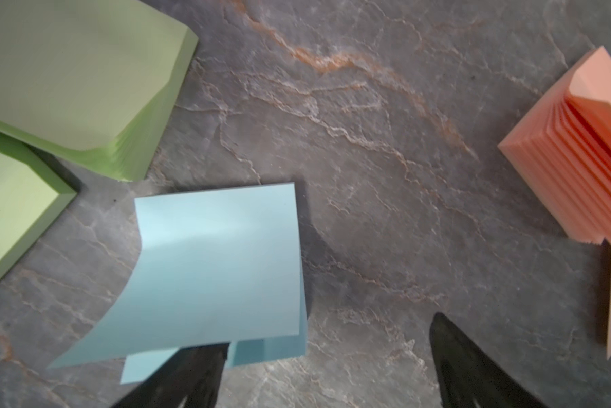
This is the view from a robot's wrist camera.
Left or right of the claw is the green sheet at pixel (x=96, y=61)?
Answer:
left
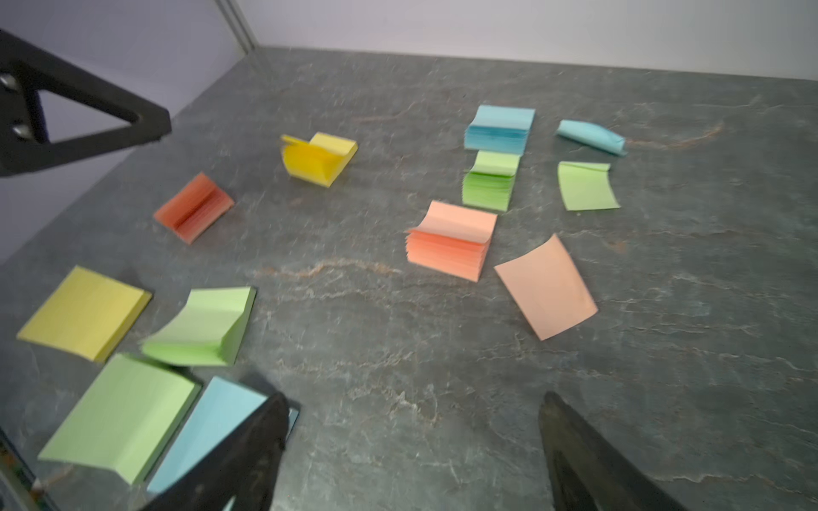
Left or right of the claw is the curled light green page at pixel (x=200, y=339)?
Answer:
left
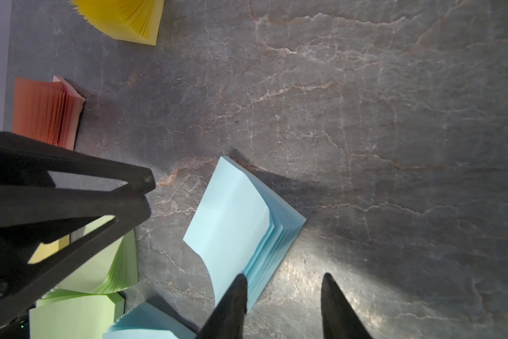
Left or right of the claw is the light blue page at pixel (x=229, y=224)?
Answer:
left
